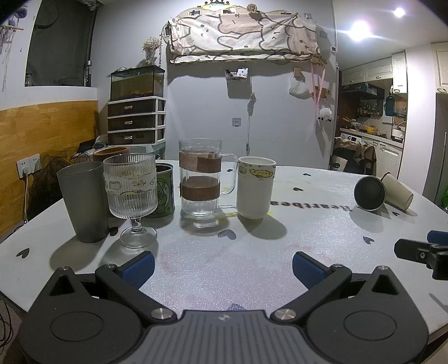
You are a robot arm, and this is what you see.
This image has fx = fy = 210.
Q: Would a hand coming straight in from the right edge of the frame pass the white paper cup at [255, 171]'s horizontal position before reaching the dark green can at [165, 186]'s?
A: yes
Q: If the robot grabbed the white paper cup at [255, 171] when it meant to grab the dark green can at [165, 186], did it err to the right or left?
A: right
